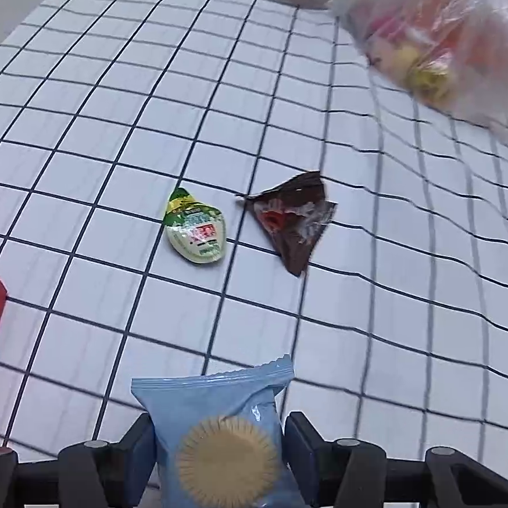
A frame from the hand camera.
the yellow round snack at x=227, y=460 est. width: 3.2 cm
